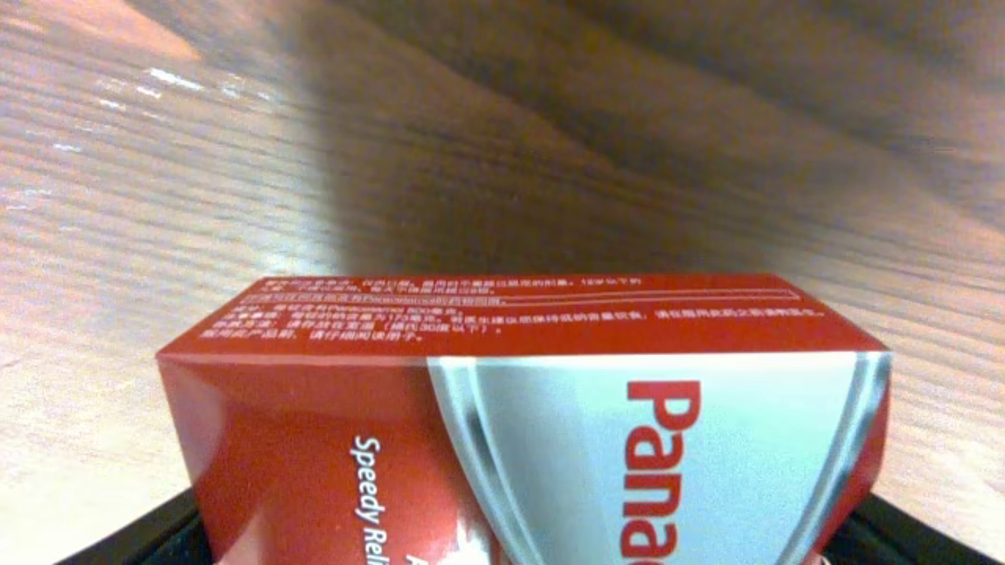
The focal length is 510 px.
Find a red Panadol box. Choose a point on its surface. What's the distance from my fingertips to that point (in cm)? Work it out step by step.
Where the fingertips would meet: at (501, 464), depth ≈ 9.5 cm
Red Panadol box: at (577, 418), depth ≈ 5.7 cm
Forward = object depth - fingertip depth = 5.7 - 9.5 = -3.8 cm
Right of the fingertips ≈ 0.9 cm
Down from the fingertips ≈ -1.9 cm
Straight-line distance = √(forward² + right² + down²) = √((-3.8)² + 0.9² + (-1.9)²) = 4.3 cm
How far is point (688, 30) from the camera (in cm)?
8.6
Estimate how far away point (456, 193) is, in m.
0.100
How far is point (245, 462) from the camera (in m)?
0.062
